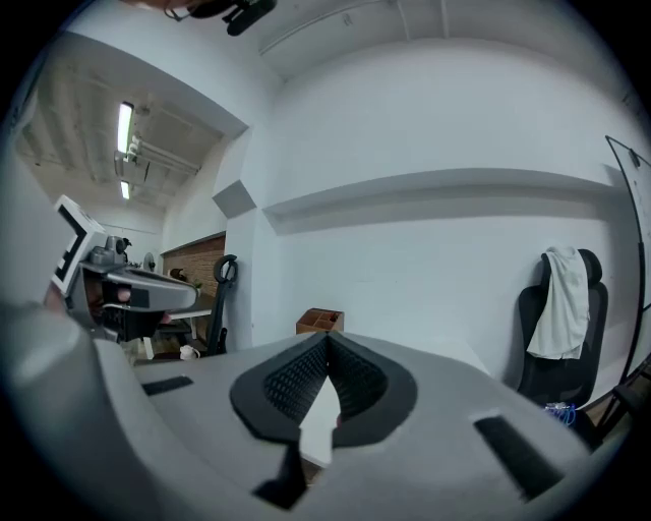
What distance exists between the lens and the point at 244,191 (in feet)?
2.838

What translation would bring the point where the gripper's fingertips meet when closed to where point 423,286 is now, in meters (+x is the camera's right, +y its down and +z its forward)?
(0.455, 0.084, 0.530)

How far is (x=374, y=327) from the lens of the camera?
716 millimetres

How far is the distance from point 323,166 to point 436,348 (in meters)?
1.075

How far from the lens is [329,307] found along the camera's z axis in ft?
2.758

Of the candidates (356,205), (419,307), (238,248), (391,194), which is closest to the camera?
(419,307)

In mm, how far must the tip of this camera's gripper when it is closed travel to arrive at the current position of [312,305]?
823

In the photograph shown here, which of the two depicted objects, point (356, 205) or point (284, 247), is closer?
point (356, 205)

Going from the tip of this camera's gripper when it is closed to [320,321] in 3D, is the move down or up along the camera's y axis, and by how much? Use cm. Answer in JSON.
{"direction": "down", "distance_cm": 26.6}

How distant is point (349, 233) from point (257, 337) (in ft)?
2.797

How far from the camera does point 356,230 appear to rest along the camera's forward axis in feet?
2.682

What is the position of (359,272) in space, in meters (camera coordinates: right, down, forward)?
(0.170, 0.080, 0.787)

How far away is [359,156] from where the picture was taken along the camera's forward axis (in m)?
0.660

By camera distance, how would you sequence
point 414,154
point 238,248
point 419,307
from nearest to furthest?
1. point 414,154
2. point 419,307
3. point 238,248

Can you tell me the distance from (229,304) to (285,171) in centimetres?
99.0

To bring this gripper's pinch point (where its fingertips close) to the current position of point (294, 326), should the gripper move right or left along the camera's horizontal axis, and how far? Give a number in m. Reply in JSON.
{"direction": "left", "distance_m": 0.203}

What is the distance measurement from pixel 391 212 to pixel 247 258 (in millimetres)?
884

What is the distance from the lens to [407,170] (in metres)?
0.555

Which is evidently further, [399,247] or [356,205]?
[356,205]

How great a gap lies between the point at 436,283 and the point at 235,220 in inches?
52.40

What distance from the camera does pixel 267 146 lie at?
984mm

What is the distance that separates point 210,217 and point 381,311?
1.812 metres

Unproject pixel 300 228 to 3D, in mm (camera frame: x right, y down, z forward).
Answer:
(-173, -188, 991)

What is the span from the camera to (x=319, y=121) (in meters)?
0.811

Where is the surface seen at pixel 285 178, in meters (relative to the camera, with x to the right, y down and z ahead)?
(-0.258, -0.487, 0.877)

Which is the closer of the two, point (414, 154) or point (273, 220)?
point (414, 154)

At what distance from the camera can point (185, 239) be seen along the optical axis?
1.802m
